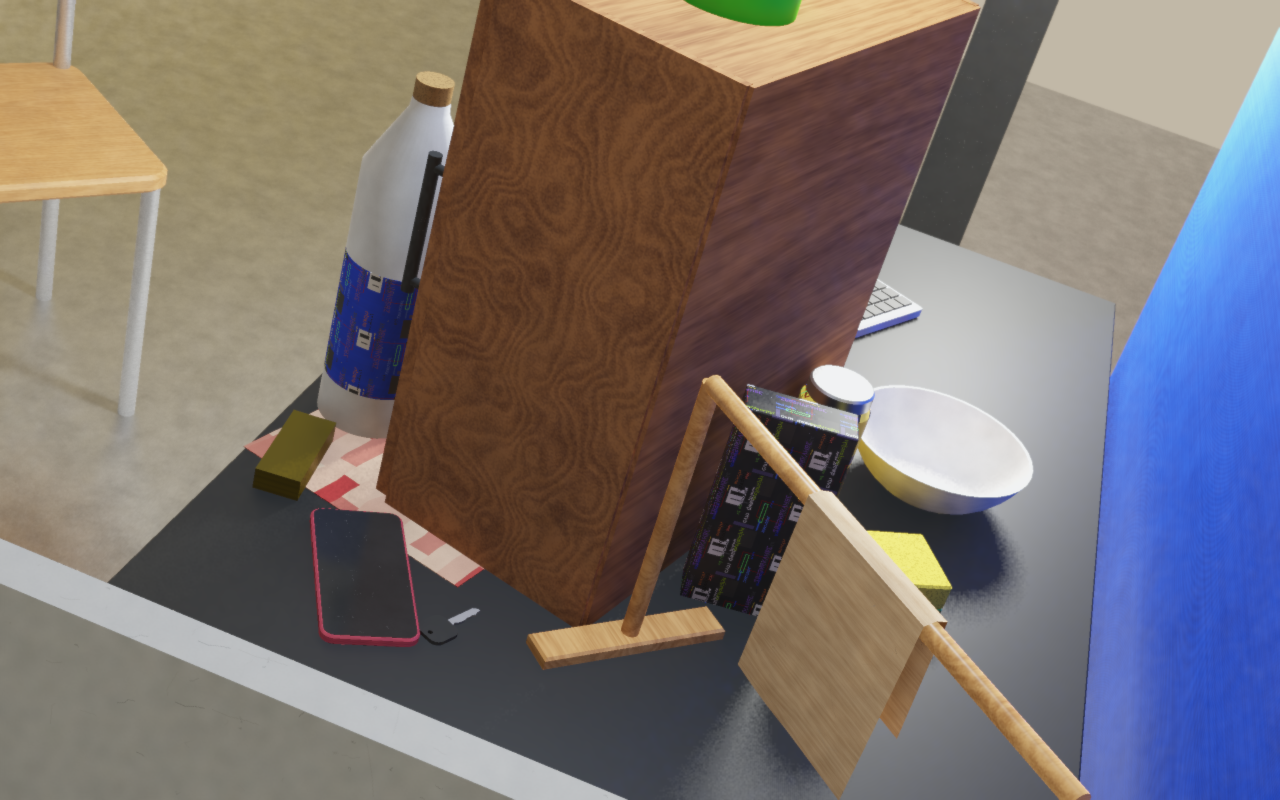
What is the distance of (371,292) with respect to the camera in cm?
131.5

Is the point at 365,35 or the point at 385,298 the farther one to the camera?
the point at 365,35

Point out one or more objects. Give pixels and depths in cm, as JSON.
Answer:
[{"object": "key", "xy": [443, 627], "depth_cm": 120.6}, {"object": "box", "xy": [761, 501], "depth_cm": 126.2}]

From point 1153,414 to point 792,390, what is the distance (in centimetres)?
52.3

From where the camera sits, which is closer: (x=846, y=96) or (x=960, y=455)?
(x=846, y=96)

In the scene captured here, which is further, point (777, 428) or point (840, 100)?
point (777, 428)

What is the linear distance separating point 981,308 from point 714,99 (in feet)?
3.17

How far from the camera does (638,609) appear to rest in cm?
122.4

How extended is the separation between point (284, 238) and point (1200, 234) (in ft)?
6.87

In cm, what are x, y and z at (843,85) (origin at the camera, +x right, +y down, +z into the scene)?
(14.2, -22.0, 114.2)

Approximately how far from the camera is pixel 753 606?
1314 mm

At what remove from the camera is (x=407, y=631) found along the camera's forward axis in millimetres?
1184

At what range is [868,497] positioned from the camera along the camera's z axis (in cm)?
151.3

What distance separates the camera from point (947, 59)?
1304 millimetres

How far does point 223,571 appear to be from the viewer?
120.1 cm

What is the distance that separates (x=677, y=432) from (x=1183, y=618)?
1.409 ft

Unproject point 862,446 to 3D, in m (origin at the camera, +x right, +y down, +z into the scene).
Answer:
(0.204, 0.043, 1.495)

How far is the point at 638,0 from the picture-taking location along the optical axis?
1102mm
